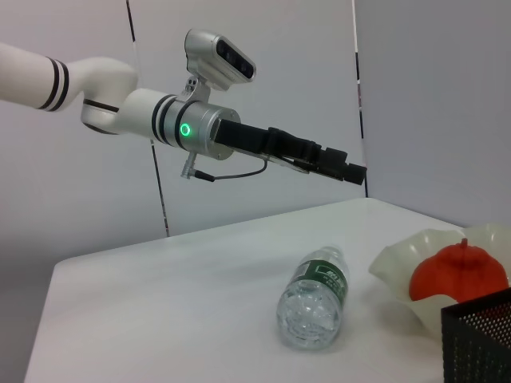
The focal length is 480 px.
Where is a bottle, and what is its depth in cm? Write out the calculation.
Location: (314, 299)
Edges: (284, 291), (344, 303)
Size in pixels = √((344 − 284)² + (303 − 291)²) = 61 px
True size ≈ 5.9 cm
Depth = focal length × true size / size in pixels = 480 × 5.9 / 61 = 46.4 cm
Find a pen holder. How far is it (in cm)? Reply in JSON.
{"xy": [479, 340], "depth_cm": 24.8}
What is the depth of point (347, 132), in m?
0.95
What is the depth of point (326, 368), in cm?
42.0
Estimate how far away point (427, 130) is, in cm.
77.4
